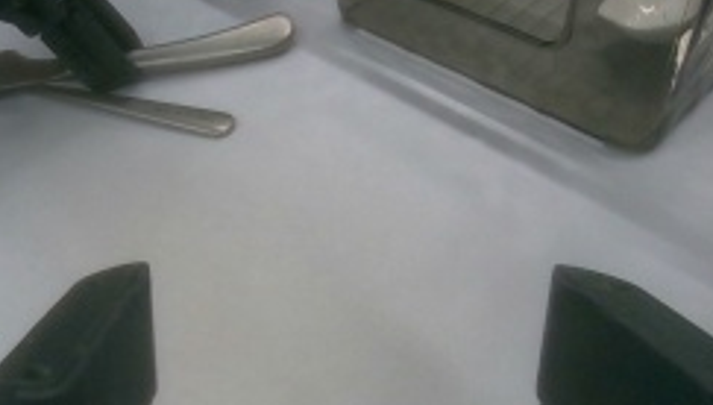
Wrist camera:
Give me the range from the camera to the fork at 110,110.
28.4 centimetres
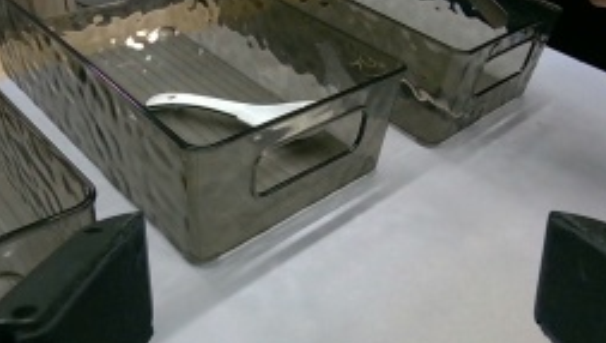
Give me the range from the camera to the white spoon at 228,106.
36.3 centimetres
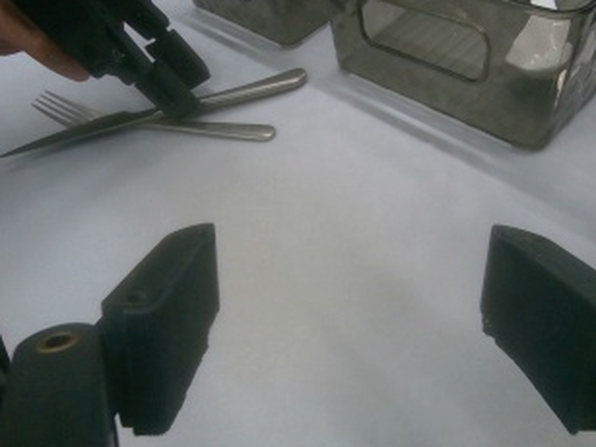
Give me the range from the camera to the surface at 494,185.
21.0 centimetres
